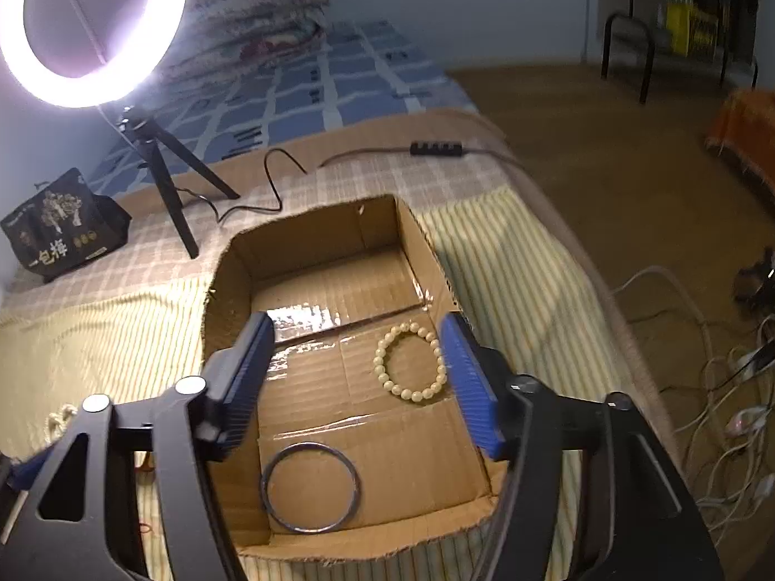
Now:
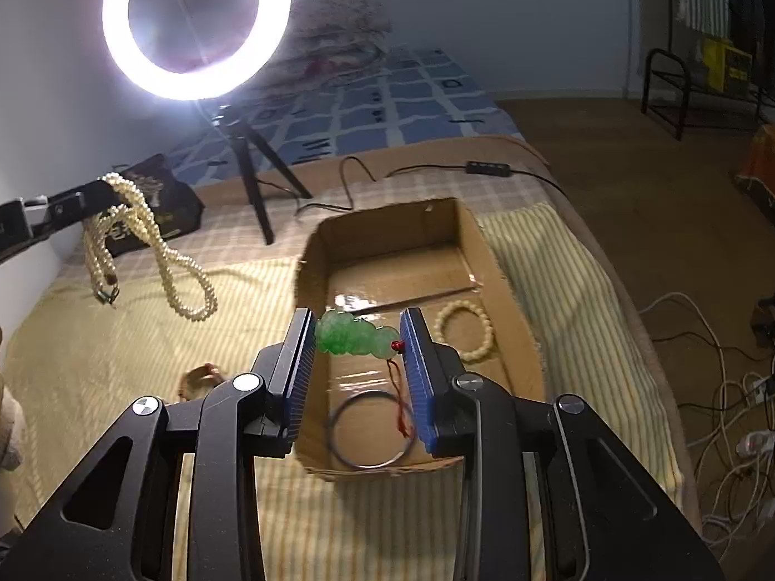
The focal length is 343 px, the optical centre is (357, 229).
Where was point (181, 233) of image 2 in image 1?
[107, 251]
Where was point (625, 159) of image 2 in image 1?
[587, 126]
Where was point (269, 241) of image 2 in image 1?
[193, 255]
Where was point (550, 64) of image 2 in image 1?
[503, 31]
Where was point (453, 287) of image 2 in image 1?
[397, 306]
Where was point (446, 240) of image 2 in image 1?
[388, 244]
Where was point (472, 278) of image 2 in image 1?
[419, 293]
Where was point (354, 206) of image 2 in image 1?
[283, 206]
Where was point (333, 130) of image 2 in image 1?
[267, 116]
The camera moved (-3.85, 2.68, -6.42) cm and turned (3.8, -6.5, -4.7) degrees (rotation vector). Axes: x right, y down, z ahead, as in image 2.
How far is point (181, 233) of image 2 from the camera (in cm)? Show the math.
Match in image 1: (107, 251)
Lens distortion: too large to triangulate
Depth by eye ≈ 53.5 cm
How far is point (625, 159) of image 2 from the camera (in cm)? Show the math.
Match in image 1: (587, 126)
Lens distortion: too large to triangulate
Depth by eye ≈ 100.8 cm
